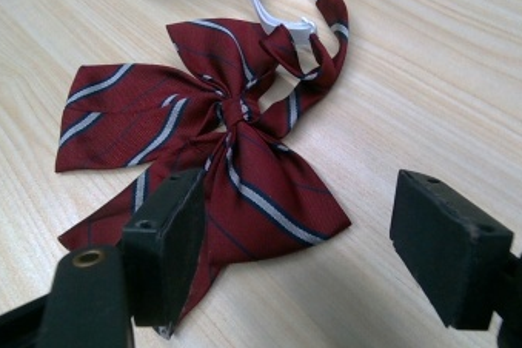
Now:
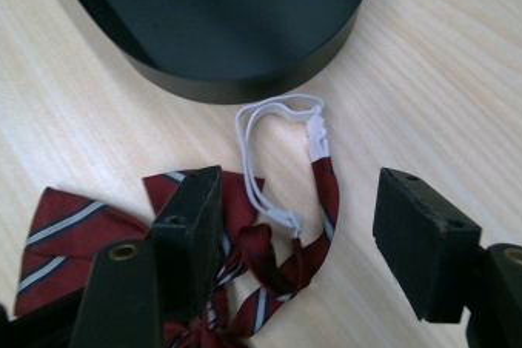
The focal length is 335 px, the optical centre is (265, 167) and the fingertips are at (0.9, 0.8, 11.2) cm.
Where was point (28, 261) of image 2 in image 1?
[68, 116]
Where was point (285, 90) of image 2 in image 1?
out of view
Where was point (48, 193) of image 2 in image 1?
[82, 70]
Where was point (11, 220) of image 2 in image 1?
[51, 104]
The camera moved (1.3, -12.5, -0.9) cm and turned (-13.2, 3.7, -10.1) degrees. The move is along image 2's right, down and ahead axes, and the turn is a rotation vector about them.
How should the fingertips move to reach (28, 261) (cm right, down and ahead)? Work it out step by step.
Same point in image 1: (68, 116)
Lens distortion: small
With the camera's turn undone = (68, 116) rotated by (13.2, -3.7, 10.1) degrees = (41, -13)
Disparity in y = -13 - 261 = -274 px
Pixels from centre = -13 - 167 = -180 px
Depth = (focal length · move down - pixels from centre · move ahead) / disparity = (335 · (-12.5) - (-180) · (-0.9)) / (-274) = (-4187.5 - 162) / (-274) = -4349.5 / (-274) = 15.9 cm
Right of the camera = (x - centre x) · depth / focal length = (28 - 265) · 15.9 / 335 = -11.2 cm
Down from the camera = (y - centre y) · depth / focal length = (261 - 167) · 15.9 / 335 = 4.5 cm
Offset = (right, down, depth) - fingertips = (-11.2, 4.5, 15.9) - (0.9, 0.8, 11.2) = (-12.1, 3.7, 4.7) cm
Between the fingers? no
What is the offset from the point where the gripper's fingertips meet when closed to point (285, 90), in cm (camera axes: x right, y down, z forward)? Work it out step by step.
Same point in image 1: out of view, so can't triangulate
Depth by eye ≈ 18.1 cm
Right of the camera = (x - centre x) · depth / focal length = (285 - 265) · 18.1 / 335 = 1.1 cm
Down from the camera = (y - centre y) · depth / focal length = (90 - 167) · 18.1 / 335 = -4.2 cm
Offset = (right, down, depth) - fingertips = (1.1, -4.2, 18.1) - (0.9, 0.8, 11.2) = (0.2, -5.0, 6.9) cm
Between the fingers? no
